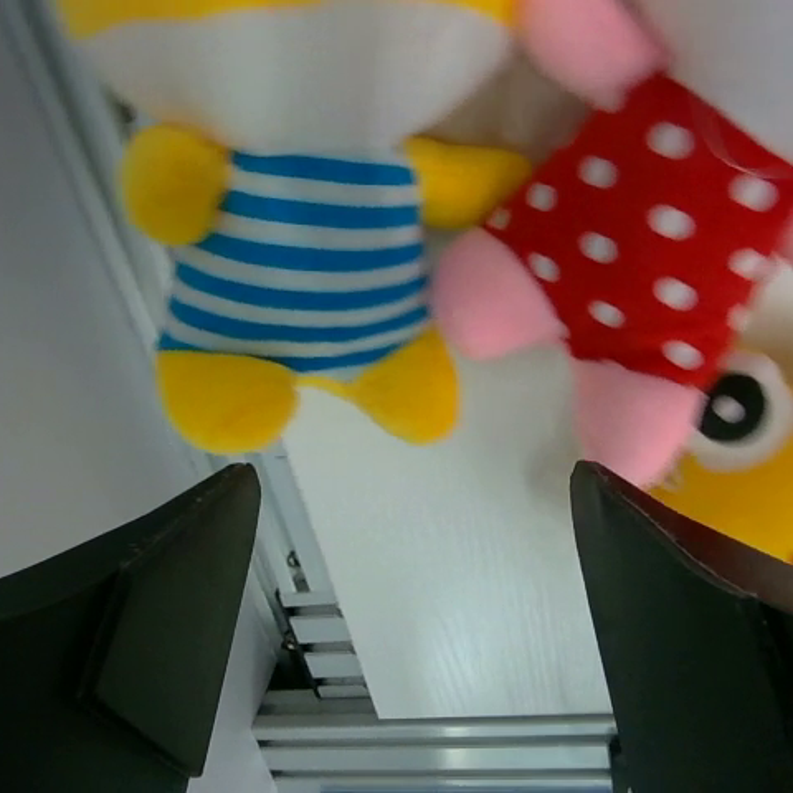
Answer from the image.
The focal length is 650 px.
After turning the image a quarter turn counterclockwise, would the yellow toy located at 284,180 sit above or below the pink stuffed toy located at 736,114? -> Below.
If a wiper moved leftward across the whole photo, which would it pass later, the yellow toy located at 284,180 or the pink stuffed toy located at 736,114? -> The yellow toy.
